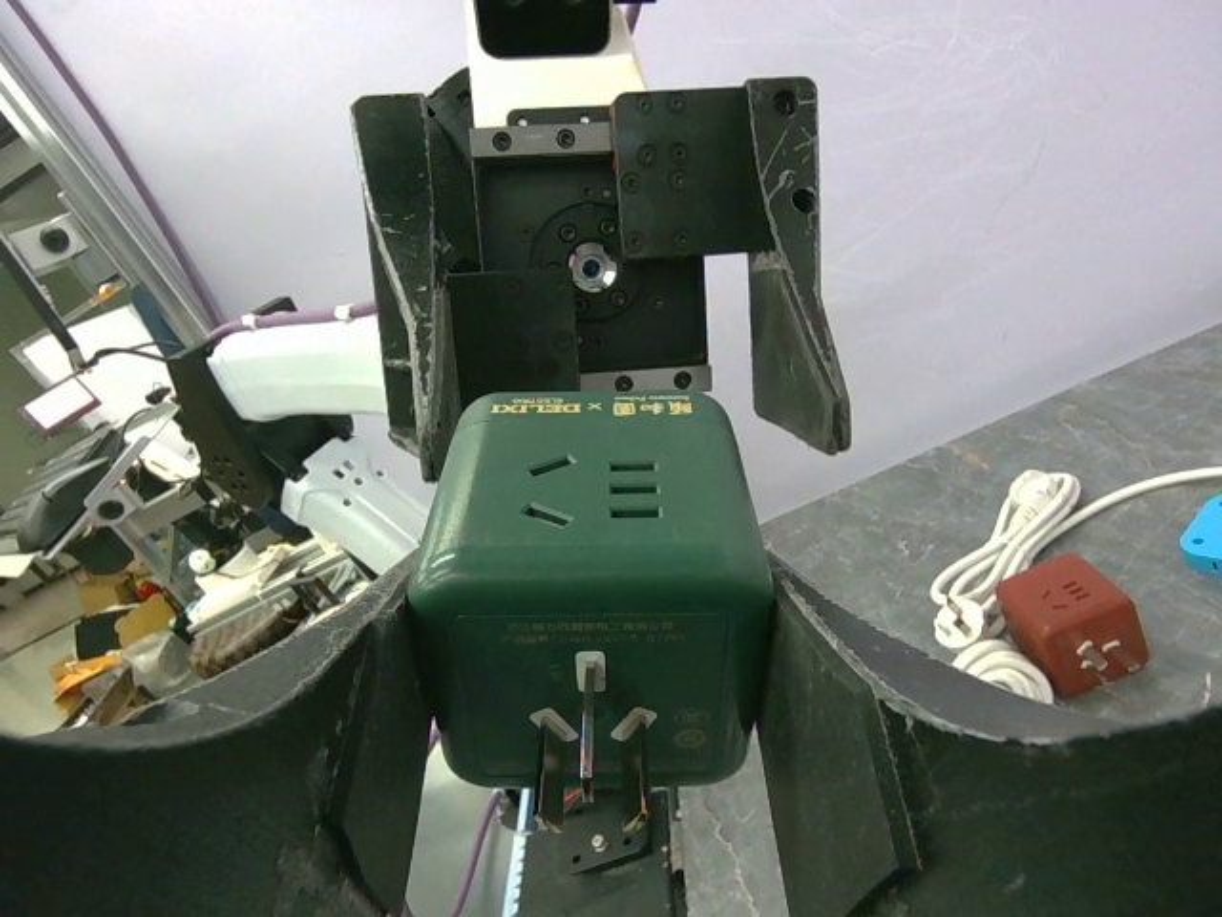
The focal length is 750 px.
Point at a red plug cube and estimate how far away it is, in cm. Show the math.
Position in the image: (1072, 619)
Opposite edges: (1047, 560), (1099, 683)
Apparent size = sqrt((1099 - 1047)**2 + (683 - 560)**2) = 134 px
Real size ~ 7.6 cm
Distance from the camera = focal length * real size / apparent size = 750 * 7.6 / 134 = 42.5 cm
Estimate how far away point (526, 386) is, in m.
0.237
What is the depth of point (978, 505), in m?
0.636
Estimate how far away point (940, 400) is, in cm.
79.8
